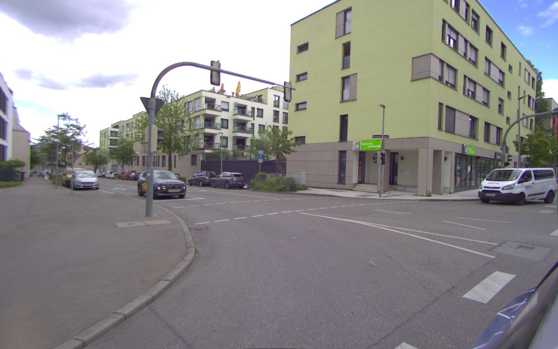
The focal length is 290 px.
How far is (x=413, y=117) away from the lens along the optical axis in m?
20.6

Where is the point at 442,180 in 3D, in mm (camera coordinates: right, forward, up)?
(12296, 21165, -662)

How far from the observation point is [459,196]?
63.2 ft

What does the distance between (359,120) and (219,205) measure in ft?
50.5

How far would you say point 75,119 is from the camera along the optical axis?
36612 mm

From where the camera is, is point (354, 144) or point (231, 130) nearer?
point (354, 144)

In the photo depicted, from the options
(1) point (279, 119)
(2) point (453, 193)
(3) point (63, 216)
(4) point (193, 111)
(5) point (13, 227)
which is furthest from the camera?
(1) point (279, 119)

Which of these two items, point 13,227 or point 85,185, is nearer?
point 13,227

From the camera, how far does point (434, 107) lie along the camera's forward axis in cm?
1996

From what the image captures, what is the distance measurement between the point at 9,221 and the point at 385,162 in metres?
18.4

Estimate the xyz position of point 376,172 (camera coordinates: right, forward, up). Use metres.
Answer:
(9.07, 25.79, -0.16)

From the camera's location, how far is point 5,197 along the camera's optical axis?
49.6 feet

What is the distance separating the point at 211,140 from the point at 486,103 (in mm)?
36740

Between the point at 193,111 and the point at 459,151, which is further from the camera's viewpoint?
the point at 193,111

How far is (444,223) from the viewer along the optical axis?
867cm

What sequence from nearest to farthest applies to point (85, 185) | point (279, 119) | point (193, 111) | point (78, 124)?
point (85, 185)
point (78, 124)
point (193, 111)
point (279, 119)

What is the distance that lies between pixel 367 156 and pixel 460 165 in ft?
25.3

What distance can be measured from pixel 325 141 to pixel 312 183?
4121 millimetres

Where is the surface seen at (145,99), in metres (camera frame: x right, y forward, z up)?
(-4.46, 9.94, 2.36)

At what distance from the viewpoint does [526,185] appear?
15.4m

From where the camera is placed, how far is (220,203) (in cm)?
1389

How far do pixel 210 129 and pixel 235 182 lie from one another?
2015 cm

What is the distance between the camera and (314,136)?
90.4ft
